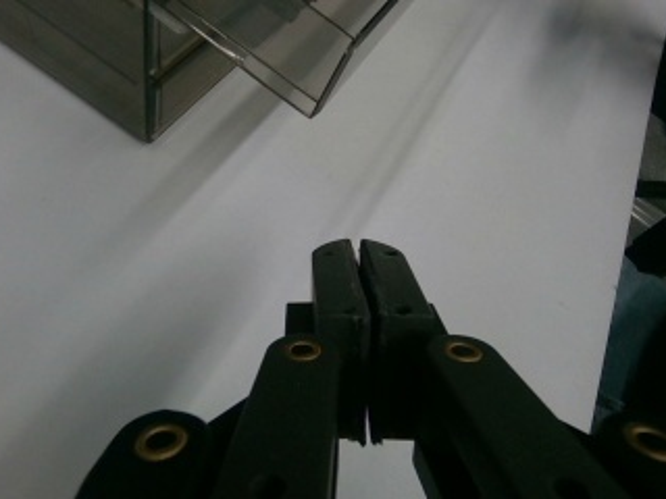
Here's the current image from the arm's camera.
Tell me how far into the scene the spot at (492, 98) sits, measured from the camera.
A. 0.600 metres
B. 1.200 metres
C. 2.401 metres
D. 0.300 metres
D. 0.300 metres
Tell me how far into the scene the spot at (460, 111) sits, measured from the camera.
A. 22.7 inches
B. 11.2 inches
B. 11.2 inches
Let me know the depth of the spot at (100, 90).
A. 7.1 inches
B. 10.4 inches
A. 7.1 inches
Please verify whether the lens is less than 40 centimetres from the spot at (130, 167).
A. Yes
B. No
A. Yes
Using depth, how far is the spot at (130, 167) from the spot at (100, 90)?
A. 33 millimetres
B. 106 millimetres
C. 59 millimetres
A. 33 millimetres
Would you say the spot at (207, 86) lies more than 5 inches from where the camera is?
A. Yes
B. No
A. Yes
